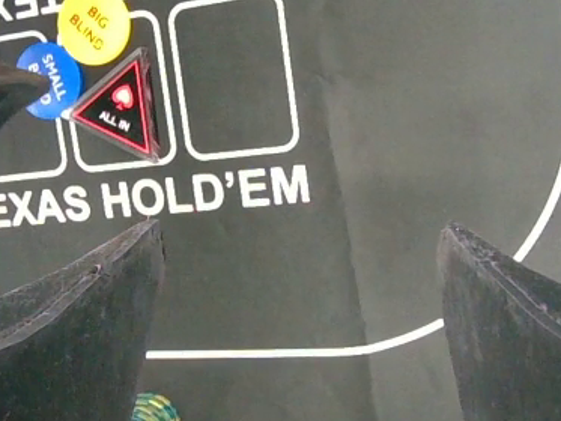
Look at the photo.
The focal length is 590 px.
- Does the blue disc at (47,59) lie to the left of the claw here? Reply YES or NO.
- YES
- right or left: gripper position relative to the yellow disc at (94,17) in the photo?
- right
